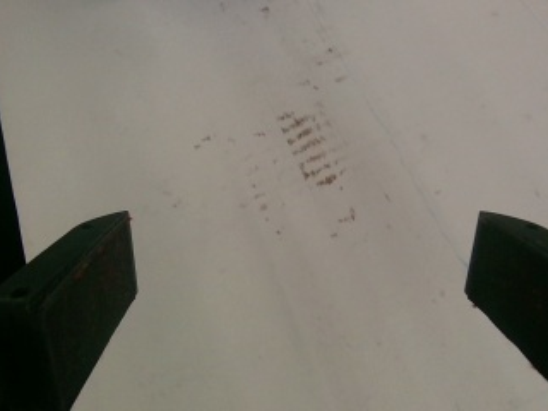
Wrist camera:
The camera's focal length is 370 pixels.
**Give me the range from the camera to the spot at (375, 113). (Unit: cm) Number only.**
31.3

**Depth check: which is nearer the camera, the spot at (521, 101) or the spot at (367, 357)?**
spot at (367, 357)

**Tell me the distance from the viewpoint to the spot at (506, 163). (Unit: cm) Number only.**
29.7

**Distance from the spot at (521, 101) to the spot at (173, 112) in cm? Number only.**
29.4

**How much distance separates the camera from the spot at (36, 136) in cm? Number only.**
31.3

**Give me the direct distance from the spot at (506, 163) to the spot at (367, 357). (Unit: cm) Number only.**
18.7

